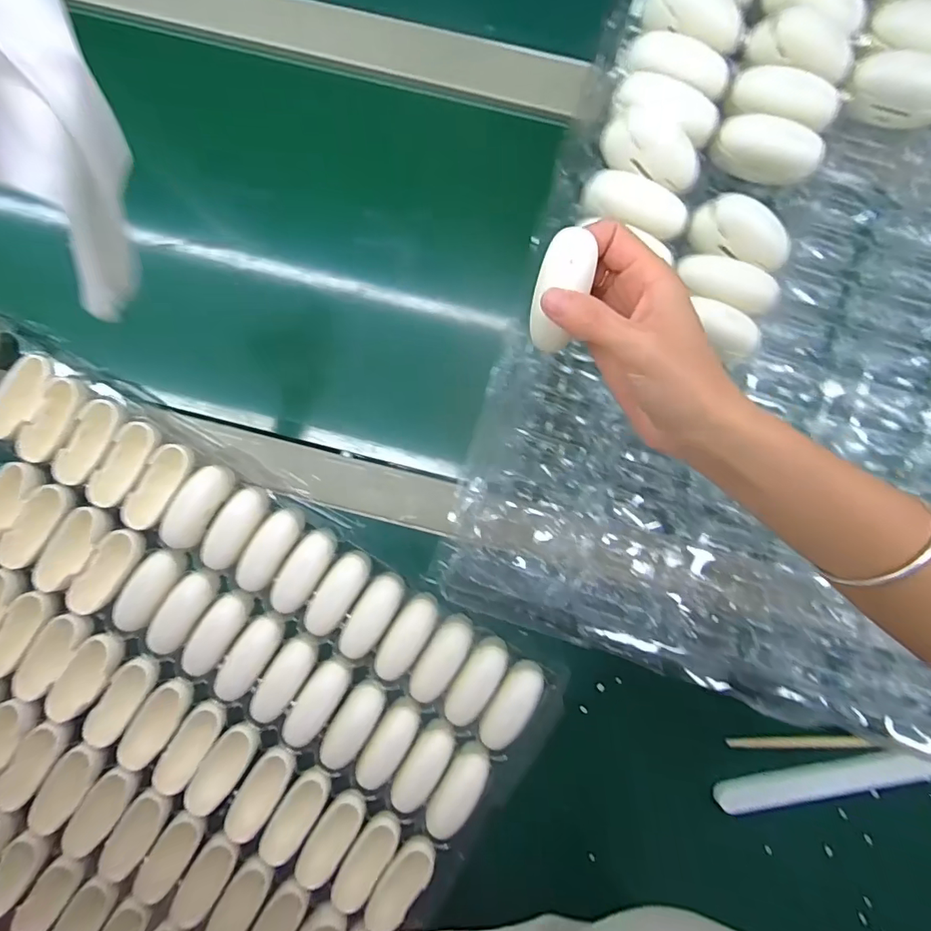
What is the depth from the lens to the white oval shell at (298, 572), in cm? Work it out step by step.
Opposite edges: (327, 533), (275, 611)
True size parallel to the image plane ≈ 7.1 cm
Apparent size = √((327 − 275)² + (611 − 533)²) = 94 px
Focal length ≈ 490 px
Depth = focal length × true size ÷ apparent size = 490 × 7.1 ÷ 94 = 37.0 cm
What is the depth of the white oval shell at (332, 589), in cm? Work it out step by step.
Opposite edges: (361, 554), (309, 633)
True size parallel to the image plane ≈ 7.2 cm
Apparent size = √((361 − 309)² + (633 − 554)²) = 95 px
Depth = focal length × true size ÷ apparent size = 490 × 7.2 ÷ 95 = 37.1 cm
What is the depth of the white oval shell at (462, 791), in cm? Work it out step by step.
Opposite edges: (484, 748), (432, 837)
True size parallel to the image plane ≈ 7.6 cm
Apparent size = √((484 − 432)² + (837 − 748)²) = 103 px
Depth = focal length × true size ÷ apparent size = 490 × 7.6 ÷ 103 = 36.2 cm
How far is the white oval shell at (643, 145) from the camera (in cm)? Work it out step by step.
Opposite edges: (601, 134), (700, 172)
True size parallel to the image plane ≈ 7.0 cm
Apparent size = √((700 − 601)² + (172 − 134)²) = 106 px
Depth = focal length × true size ÷ apparent size = 490 × 7.0 ÷ 106 = 32.4 cm
